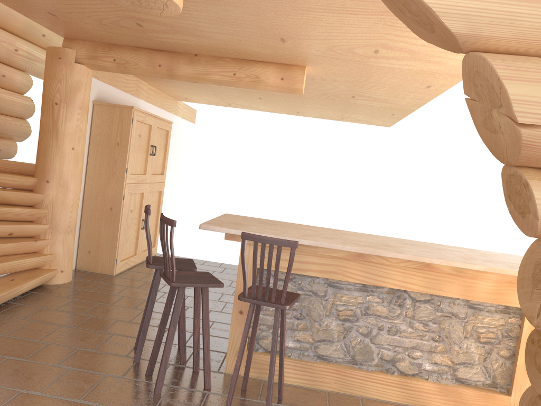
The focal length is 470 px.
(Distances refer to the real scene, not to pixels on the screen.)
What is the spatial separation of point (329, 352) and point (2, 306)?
3.42 metres

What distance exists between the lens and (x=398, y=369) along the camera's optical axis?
3.94 meters

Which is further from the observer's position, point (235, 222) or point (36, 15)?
point (36, 15)

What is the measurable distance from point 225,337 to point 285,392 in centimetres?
122

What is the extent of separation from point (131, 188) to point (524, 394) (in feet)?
18.5

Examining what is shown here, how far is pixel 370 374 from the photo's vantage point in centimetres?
392

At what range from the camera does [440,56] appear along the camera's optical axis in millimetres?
4372

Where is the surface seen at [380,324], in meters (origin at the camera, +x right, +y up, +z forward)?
(0.93, -1.03, 3.96)

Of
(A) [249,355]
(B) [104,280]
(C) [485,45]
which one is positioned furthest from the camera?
(B) [104,280]

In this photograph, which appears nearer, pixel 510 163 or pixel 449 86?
pixel 510 163

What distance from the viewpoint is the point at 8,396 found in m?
3.20

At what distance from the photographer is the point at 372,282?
12.7 ft

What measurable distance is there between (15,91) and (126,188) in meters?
2.23

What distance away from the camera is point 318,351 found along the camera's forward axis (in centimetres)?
398

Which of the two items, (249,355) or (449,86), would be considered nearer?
(249,355)

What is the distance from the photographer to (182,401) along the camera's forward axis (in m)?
3.45

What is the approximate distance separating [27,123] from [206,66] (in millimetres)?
3335

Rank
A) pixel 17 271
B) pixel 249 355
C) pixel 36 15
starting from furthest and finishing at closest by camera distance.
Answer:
pixel 17 271
pixel 36 15
pixel 249 355

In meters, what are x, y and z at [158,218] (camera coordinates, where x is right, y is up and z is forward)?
(-1.99, -0.27, 8.29)

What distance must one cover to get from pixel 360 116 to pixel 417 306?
569 centimetres

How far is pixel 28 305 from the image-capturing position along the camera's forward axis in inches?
198

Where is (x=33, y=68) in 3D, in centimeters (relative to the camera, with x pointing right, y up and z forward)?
(-357, 202, 705)

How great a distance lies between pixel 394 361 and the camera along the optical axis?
13.0ft
